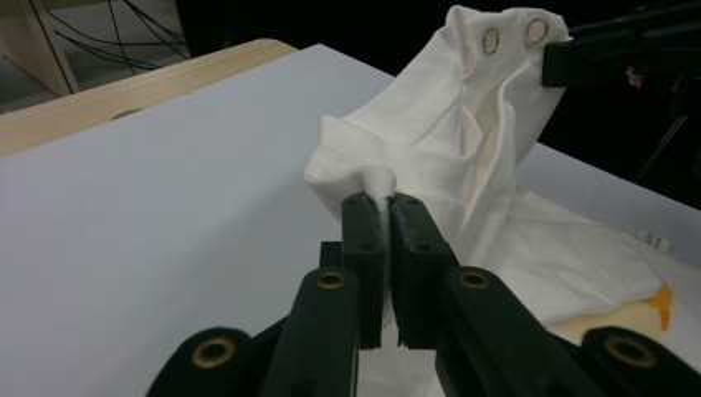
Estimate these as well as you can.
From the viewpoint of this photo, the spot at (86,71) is 1569 mm away.
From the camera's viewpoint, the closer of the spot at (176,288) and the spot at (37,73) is the spot at (176,288).
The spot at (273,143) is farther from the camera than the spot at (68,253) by 103 mm.
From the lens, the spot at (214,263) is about 221 mm away.
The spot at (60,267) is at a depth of 205 mm.
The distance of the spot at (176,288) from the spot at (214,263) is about 25 mm.
